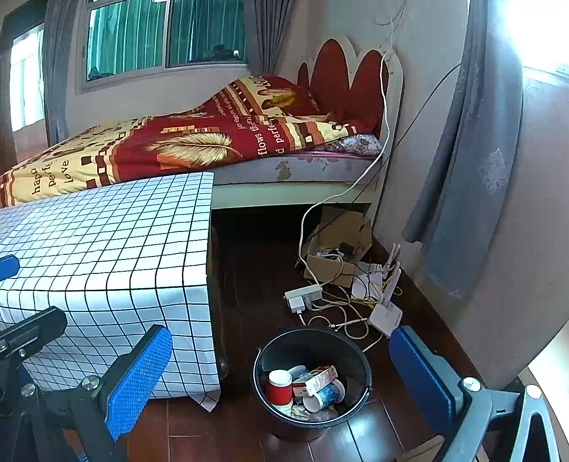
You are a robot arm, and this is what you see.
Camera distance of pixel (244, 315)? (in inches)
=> 34.5in
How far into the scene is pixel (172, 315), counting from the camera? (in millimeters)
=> 404mm
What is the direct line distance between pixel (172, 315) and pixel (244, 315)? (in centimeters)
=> 49.9cm
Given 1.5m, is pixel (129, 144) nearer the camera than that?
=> yes
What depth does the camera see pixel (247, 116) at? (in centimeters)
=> 126.2cm
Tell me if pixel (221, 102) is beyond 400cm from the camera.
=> no
